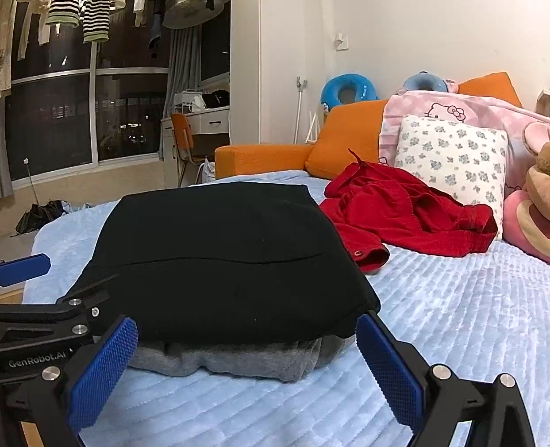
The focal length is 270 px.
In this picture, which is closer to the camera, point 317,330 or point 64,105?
point 317,330

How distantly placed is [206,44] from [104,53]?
103.5 centimetres

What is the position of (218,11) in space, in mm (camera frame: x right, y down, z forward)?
(-435, -1873, 1814)

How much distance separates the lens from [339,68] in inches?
54.90

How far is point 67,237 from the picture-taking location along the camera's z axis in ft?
1.548

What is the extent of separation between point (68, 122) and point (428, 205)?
261.8 cm

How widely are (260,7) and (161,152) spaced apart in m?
1.782

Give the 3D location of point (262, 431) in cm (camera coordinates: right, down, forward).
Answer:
(-0.6, 16.4, 16.9)

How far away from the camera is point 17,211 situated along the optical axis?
153.1 cm

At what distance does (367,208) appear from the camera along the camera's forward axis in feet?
1.929

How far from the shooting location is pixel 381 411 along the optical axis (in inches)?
7.23

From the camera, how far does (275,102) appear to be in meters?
1.388

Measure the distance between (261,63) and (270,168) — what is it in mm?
634

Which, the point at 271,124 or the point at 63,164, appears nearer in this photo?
the point at 271,124

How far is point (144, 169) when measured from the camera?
7.743 ft

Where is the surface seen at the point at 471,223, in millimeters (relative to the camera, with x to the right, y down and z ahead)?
(431, -5, 482)

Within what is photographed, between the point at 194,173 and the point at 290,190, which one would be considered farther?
the point at 194,173

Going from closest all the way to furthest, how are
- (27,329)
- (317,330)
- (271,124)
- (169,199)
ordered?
1. (27,329)
2. (317,330)
3. (169,199)
4. (271,124)

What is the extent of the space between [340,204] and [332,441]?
1.982ft

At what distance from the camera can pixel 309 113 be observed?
148.9 cm

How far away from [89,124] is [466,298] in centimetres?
271.1

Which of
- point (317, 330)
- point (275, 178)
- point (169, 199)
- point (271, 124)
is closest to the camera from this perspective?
point (317, 330)

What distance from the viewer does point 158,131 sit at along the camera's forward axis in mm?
2463
